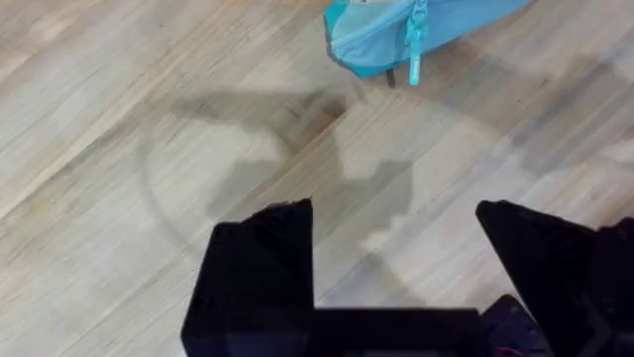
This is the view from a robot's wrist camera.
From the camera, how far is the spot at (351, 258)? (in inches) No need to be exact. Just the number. 16
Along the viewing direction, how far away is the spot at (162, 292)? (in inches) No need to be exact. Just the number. 15
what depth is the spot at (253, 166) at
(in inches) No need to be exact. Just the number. 15
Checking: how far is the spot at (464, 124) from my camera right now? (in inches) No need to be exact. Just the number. 16
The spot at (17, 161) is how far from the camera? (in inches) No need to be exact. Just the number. 14
